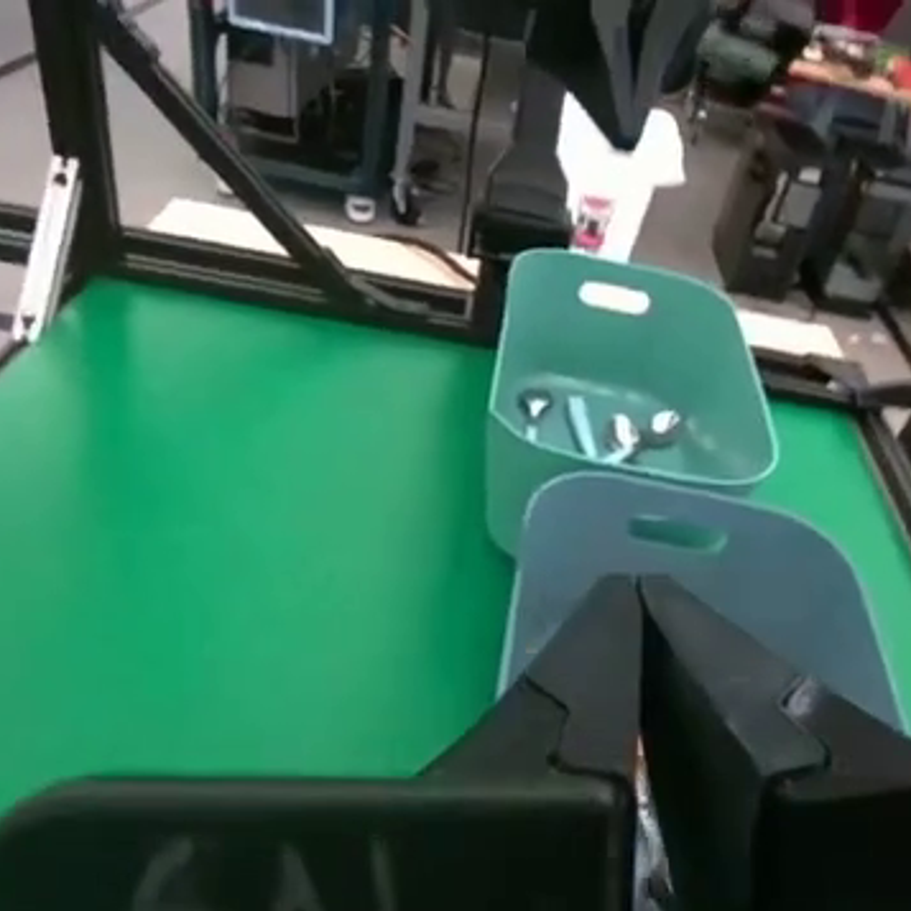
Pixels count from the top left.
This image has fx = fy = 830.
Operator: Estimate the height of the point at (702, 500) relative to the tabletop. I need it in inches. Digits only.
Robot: 4.5
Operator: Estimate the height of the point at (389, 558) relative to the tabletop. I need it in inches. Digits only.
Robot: 0.0
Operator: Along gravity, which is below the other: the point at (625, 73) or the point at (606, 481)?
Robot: point at (606, 481)
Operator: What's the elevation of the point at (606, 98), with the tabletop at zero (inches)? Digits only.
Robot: 12.2
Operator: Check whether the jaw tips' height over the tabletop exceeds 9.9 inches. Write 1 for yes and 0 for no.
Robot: 1
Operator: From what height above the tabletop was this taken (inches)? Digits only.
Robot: 15.8
